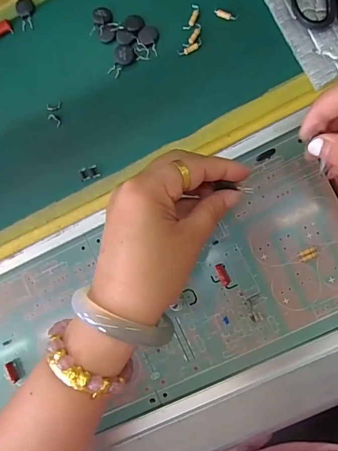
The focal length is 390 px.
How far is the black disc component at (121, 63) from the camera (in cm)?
29.7
